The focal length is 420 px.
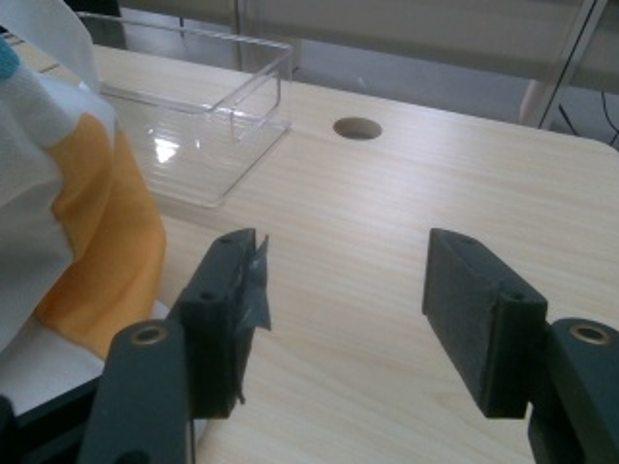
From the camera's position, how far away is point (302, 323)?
24.8 centimetres

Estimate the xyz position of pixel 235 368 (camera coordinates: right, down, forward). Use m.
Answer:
(-0.013, 0.024, 0.074)

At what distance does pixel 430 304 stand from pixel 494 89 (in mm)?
2306

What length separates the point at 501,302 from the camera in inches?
2.78

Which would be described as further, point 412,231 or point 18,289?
point 412,231

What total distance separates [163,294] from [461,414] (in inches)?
7.16

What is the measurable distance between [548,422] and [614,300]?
257 mm

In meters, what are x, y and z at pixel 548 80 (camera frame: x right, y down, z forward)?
(0.784, -0.499, 1.385)

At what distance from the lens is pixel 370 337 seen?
243mm

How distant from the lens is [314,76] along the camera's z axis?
214.7 cm

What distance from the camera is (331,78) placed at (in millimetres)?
2127

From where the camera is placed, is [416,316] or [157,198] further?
[157,198]

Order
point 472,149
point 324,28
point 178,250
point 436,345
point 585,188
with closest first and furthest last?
1. point 436,345
2. point 178,250
3. point 585,188
4. point 472,149
5. point 324,28

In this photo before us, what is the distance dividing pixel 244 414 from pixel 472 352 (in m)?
0.156

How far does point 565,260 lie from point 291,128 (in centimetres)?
26.9

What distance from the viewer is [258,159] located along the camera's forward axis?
0.377 m

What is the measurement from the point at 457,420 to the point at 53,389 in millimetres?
202

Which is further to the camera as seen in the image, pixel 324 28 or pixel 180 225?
pixel 324 28

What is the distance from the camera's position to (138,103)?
282mm

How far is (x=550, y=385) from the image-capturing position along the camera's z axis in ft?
0.223

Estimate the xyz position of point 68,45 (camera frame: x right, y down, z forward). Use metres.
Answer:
(-0.120, -0.093, 0.206)

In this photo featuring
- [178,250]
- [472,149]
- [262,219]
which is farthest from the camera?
[472,149]

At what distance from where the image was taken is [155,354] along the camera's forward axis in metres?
0.061
